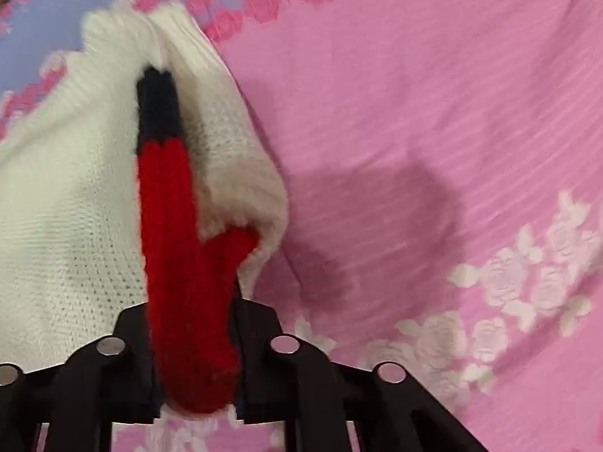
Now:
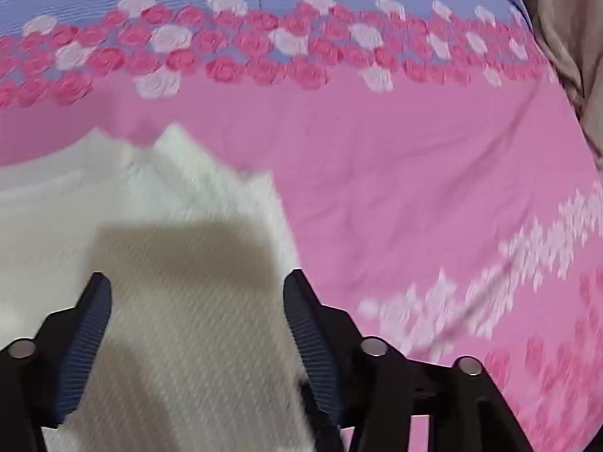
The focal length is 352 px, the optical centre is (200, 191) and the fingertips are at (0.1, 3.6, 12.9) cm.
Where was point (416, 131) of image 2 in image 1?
[472, 2]
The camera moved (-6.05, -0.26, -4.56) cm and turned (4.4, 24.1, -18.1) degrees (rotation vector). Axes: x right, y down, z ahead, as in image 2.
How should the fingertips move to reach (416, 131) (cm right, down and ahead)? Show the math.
Same point in image 1: (472, 2)
Lens distortion: too large to triangulate
Estimated depth ≈ 23.3 cm
Right of the camera ≈ 16.8 cm
Down from the camera ≈ -4.6 cm
From the fingertips = (right, down, depth) - fingertips = (16.8, -4.6, 23.3) - (0.1, 3.6, 12.9) = (16.7, -8.2, 10.4) cm
Would closing now pinch that exact spot? no
